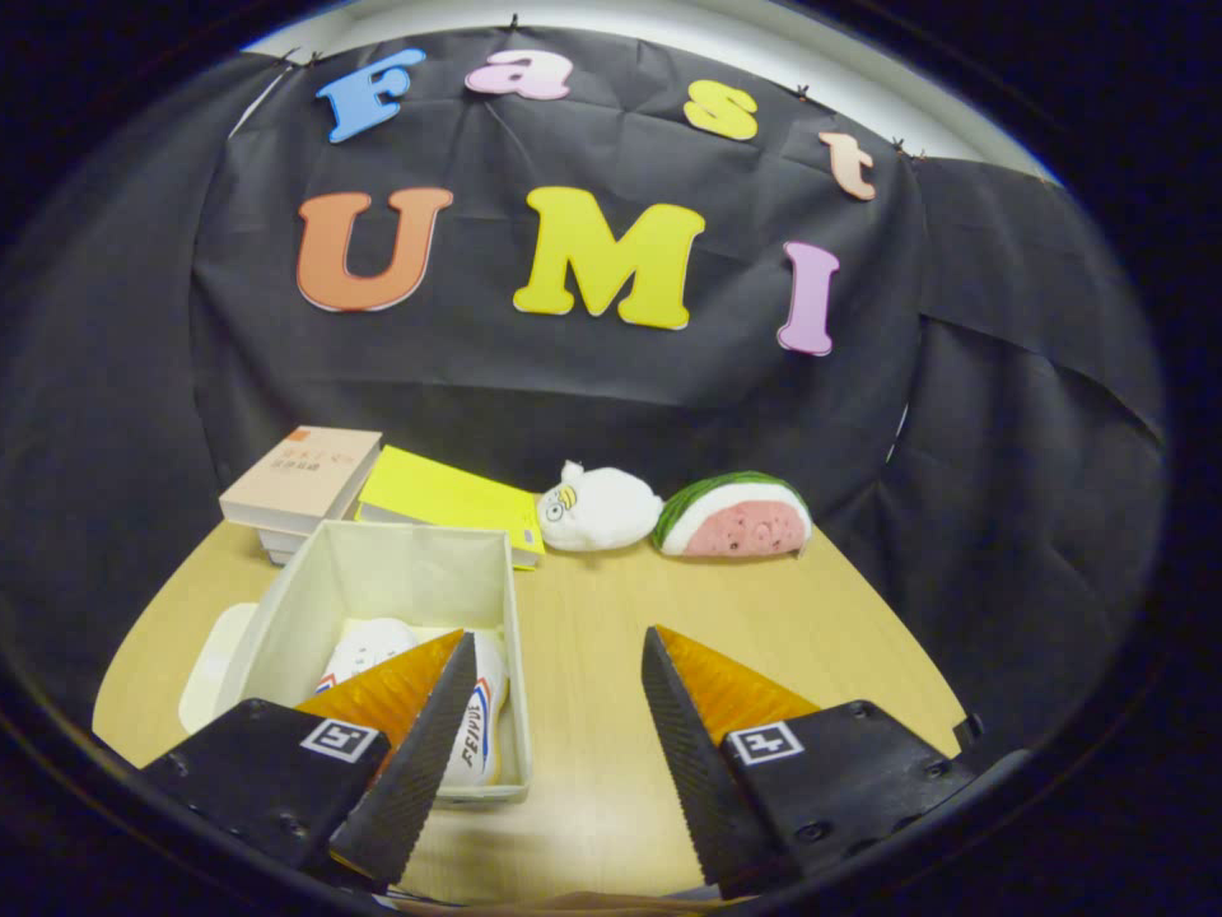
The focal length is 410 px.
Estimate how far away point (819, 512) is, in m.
0.81
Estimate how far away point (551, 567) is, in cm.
50.1
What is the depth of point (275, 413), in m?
0.68
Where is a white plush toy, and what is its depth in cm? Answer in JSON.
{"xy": [602, 507], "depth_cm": 52.3}
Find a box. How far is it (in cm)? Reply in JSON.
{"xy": [421, 575], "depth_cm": 35.5}
